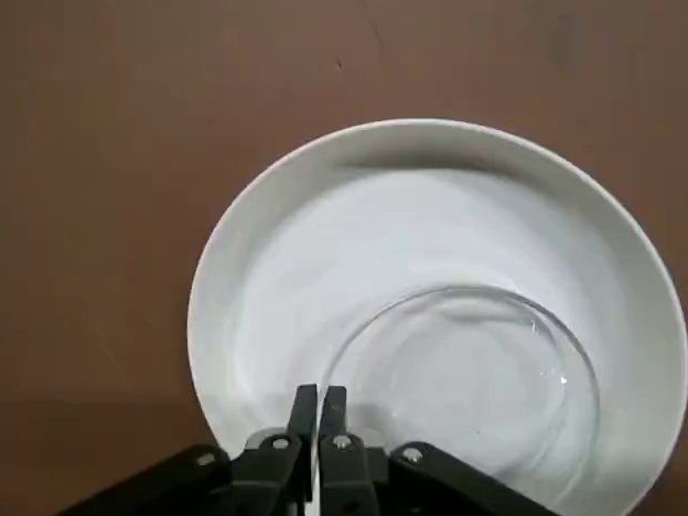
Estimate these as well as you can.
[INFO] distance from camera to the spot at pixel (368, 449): 10.7 cm.
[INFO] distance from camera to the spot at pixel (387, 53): 15.7 cm.
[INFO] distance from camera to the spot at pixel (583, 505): 16.2 cm.
